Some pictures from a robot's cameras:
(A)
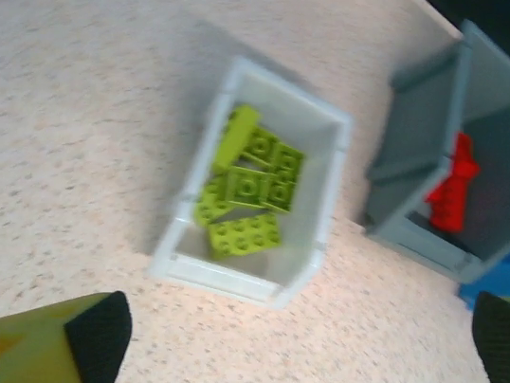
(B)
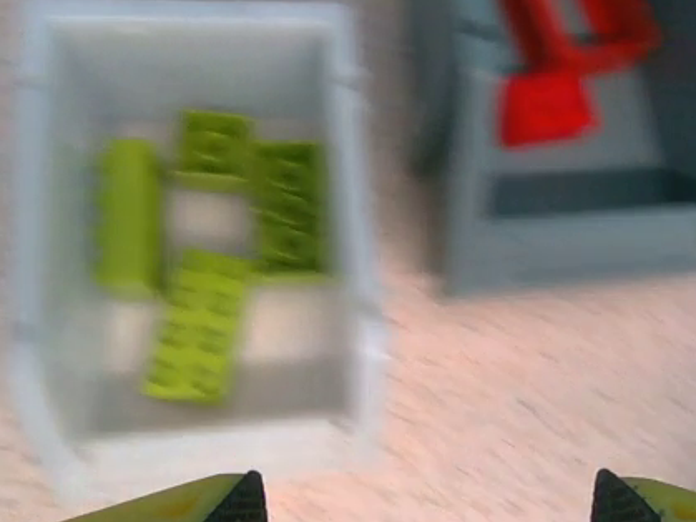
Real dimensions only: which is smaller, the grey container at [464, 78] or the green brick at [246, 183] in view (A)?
green brick

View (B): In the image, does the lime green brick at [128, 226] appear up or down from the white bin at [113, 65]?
down

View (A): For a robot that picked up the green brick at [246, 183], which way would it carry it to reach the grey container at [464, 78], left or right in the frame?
right

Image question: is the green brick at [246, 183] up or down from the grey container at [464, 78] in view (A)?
down

